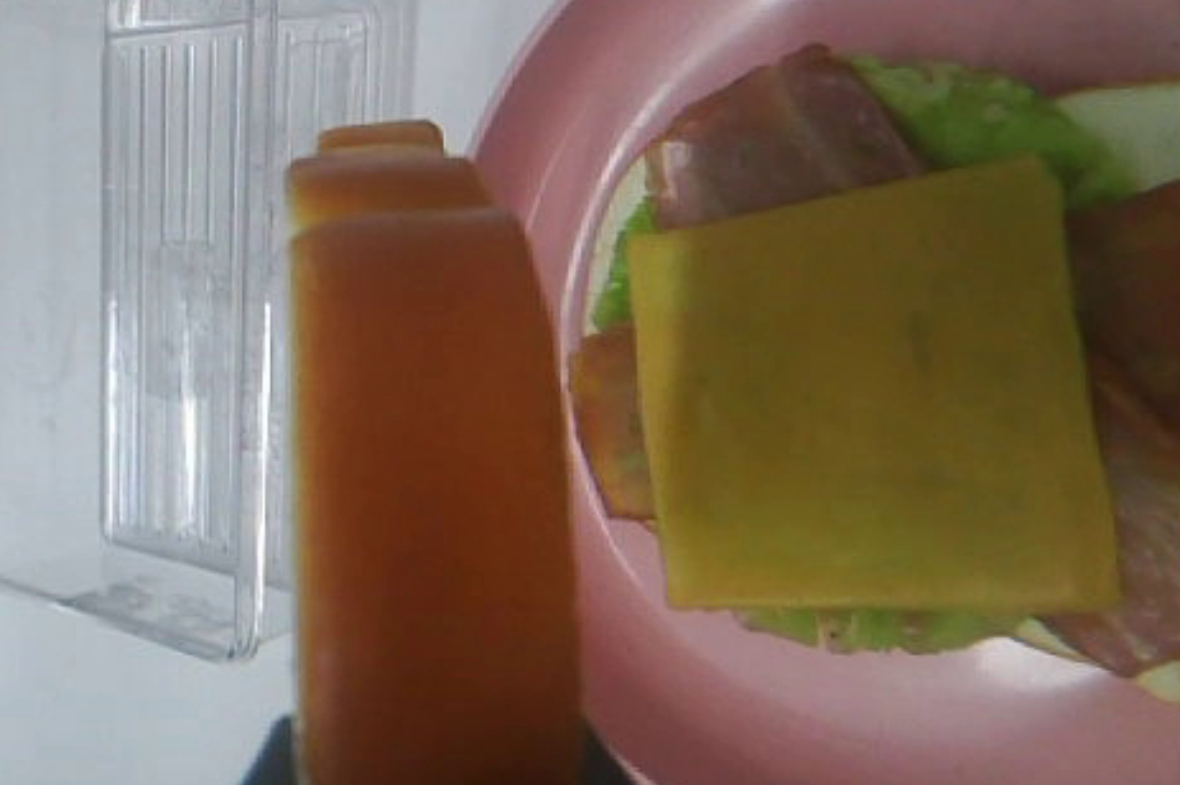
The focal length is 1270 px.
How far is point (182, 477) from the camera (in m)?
0.424
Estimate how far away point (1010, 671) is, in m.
0.258
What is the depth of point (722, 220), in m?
0.260
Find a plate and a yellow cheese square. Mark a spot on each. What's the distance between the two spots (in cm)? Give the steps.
Plate: pixel (990, 770), depth ≈ 26.0 cm
Yellow cheese square: pixel (870, 419), depth ≈ 23.8 cm
Gap across the image ≈ 7.7 cm
Depth gap = 26.0 − 23.8 = 2.2 cm
Total distance = √(gap across the image² + depth gap²) = √(7.7² + 2.2²) = 8.0 cm
